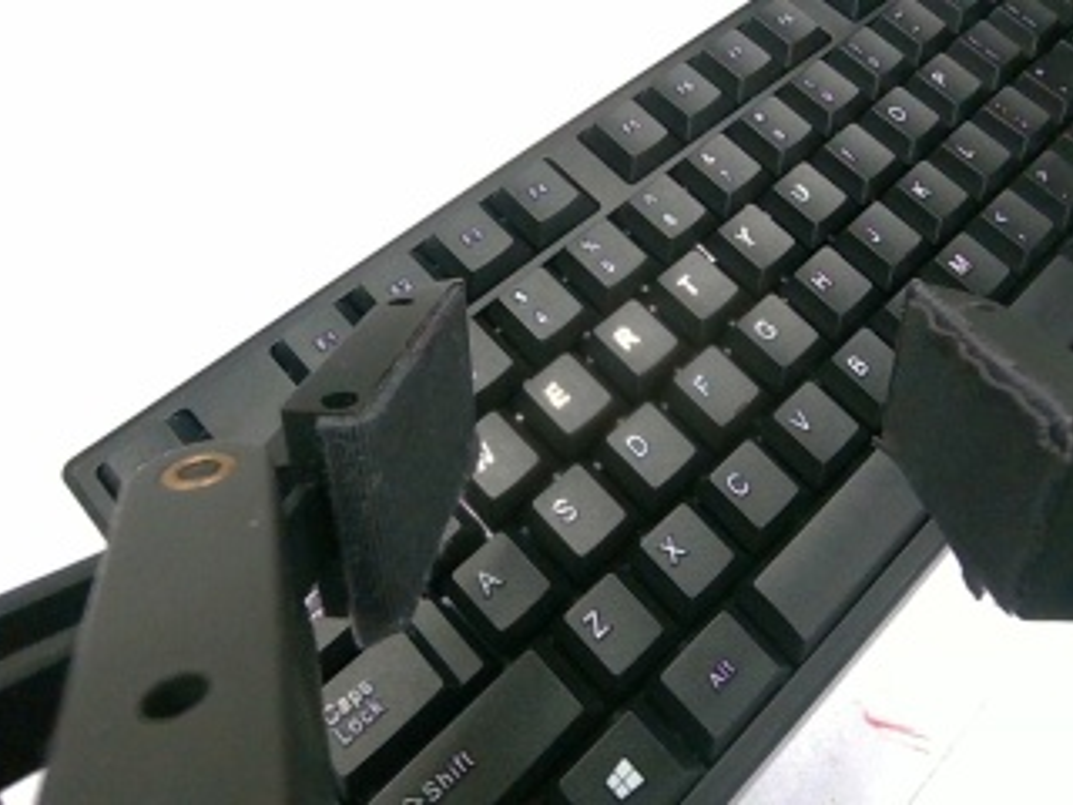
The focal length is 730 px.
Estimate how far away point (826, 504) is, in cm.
14.2
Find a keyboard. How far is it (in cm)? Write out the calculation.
Location: (1007, 149)
Opposite edges: (604, 102), (925, 569)
Size in pixels = √((925 − 604)² + (569 − 102)²) = 567 px
Real size ≈ 13.0 cm
Distance from the camera = focal length × real size ÷ size in pixels = 730 × 13.0 ÷ 567 = 16.7 cm
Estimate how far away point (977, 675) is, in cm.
14.8
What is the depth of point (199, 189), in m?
0.184
